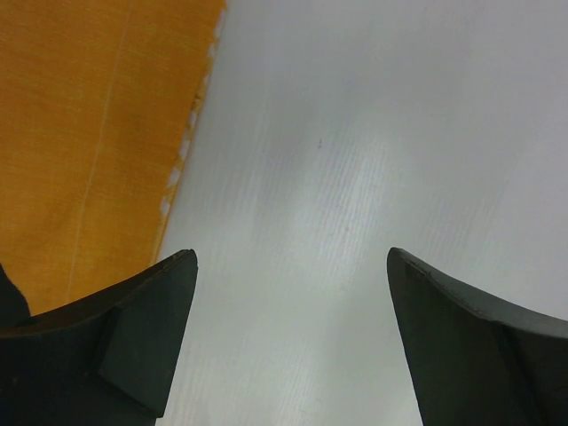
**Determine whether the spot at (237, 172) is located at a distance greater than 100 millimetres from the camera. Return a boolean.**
True

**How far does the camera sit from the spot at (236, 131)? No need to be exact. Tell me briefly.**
Around 222 millimetres.

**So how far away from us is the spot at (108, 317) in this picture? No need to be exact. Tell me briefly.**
80 millimetres.

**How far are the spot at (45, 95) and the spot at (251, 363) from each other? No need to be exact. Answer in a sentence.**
I'd say 236 millimetres.

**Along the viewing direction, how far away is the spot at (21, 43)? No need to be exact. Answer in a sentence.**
That's 186 millimetres.

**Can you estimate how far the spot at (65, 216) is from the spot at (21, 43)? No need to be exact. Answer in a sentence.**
They're about 100 millimetres apart.

